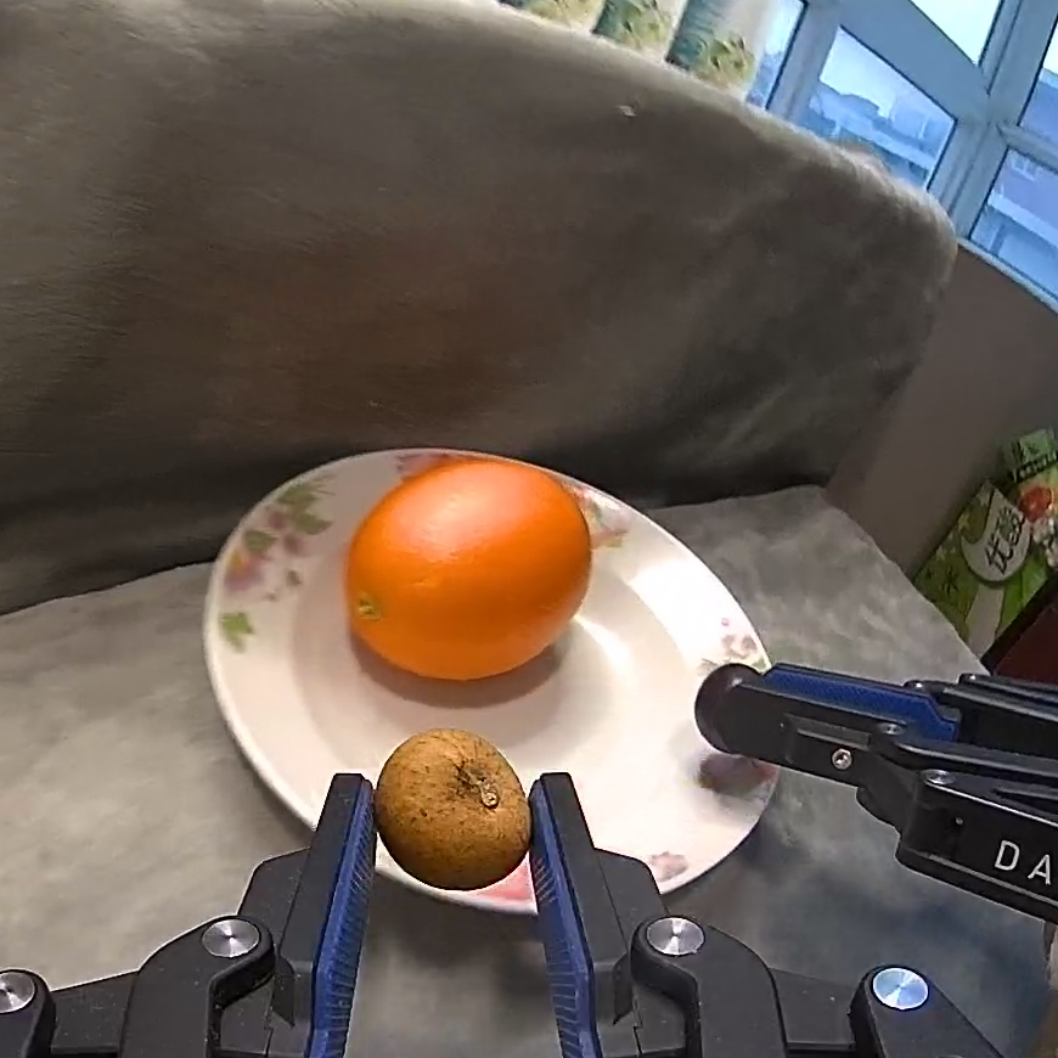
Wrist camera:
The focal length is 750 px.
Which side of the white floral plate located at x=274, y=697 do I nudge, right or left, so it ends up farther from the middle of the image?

right

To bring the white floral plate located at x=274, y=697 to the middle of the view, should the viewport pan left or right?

left

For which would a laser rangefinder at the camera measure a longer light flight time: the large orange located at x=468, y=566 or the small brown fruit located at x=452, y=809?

the large orange

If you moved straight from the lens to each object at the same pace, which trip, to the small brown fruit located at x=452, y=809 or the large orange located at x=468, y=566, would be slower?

the large orange

